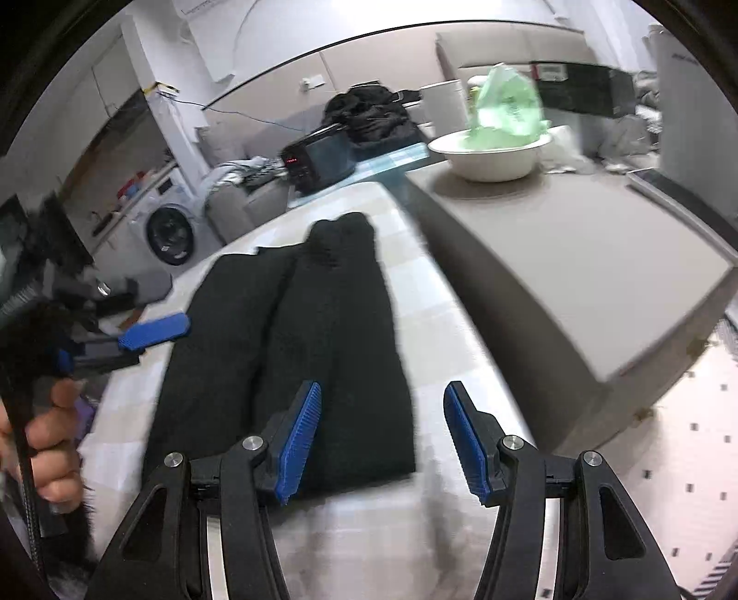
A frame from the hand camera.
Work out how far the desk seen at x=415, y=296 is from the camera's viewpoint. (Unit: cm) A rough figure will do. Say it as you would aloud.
twenty-six centimetres
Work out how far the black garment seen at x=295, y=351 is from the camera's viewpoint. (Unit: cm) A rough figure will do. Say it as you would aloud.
twenty-three centimetres
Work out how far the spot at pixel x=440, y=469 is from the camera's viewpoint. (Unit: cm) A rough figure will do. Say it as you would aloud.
fourteen centimetres
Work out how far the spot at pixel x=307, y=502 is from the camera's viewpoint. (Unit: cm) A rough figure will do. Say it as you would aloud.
fifteen centimetres
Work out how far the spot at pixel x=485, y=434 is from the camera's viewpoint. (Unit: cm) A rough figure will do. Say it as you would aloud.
eight centimetres
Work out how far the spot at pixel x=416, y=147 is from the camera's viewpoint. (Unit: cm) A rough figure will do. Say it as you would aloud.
one hundred five centimetres
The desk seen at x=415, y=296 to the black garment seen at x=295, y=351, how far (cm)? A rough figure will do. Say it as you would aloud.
twelve centimetres
